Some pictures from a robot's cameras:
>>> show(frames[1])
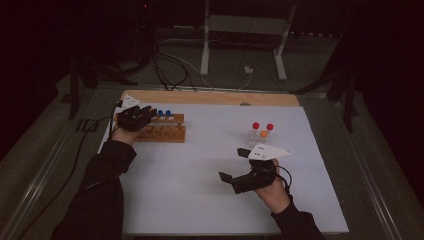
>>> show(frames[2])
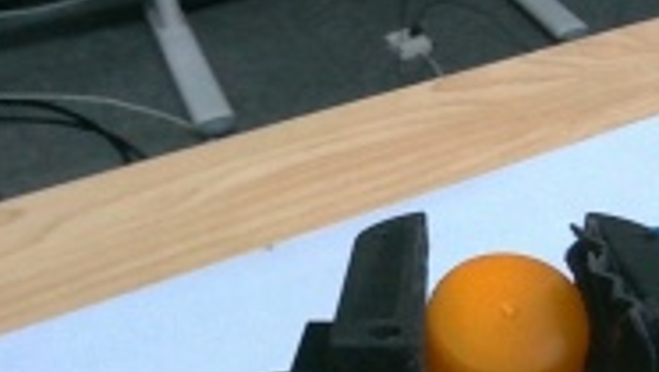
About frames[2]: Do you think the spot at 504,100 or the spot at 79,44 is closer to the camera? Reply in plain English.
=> Of the two, the spot at 504,100 and the spot at 79,44, the one nearest the camera is the spot at 504,100.
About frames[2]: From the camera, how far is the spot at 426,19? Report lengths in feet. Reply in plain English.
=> The depth of the spot at 426,19 is 5.4ft.
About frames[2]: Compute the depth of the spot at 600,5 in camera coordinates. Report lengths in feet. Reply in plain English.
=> The distance from the camera to the spot at 600,5 is 5.4ft.
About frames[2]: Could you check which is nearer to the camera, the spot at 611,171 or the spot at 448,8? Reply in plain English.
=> Of the spot at 448,8 and the spot at 611,171, the one nearer the lens is the spot at 611,171.
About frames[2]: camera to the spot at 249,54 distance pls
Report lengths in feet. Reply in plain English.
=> The spot at 249,54 lies at roughly 5.1ft from the camera.
